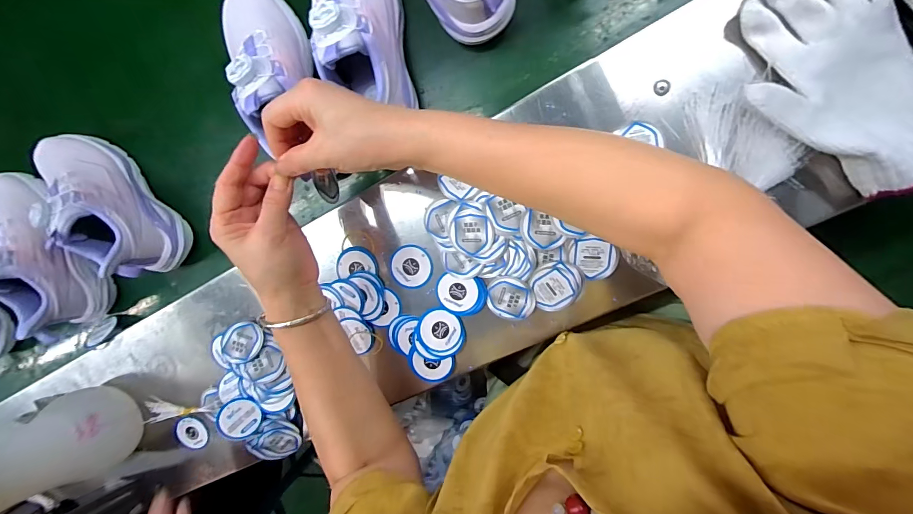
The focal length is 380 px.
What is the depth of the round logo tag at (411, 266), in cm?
43.2
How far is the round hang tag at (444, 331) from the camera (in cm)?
43.0
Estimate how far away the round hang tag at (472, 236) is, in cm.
40.5
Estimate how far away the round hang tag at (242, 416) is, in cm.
46.1
